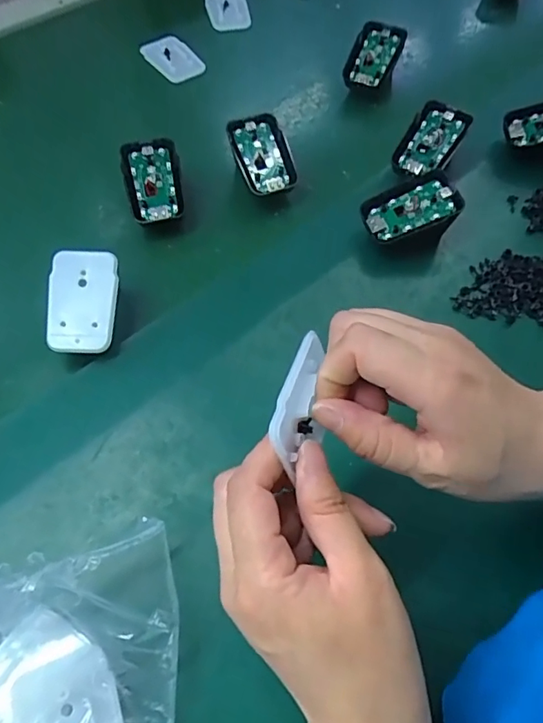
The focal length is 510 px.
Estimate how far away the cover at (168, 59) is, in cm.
51.7
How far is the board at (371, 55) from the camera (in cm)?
48.3
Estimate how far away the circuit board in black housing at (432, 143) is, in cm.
41.6
